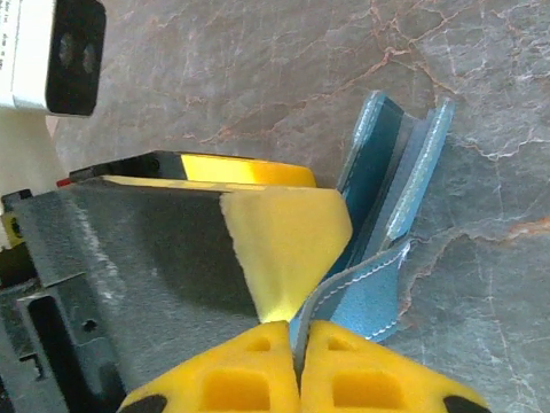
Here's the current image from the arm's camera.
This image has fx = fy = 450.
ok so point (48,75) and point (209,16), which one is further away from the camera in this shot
Probably point (209,16).
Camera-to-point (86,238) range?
4.1 inches, roughly.
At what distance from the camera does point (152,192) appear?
Estimated at 3.9 inches.
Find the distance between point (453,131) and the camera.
The camera is 7.1 inches from point (453,131).
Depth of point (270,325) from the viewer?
About 3.5 inches from the camera.
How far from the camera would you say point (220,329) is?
4.0 inches from the camera.
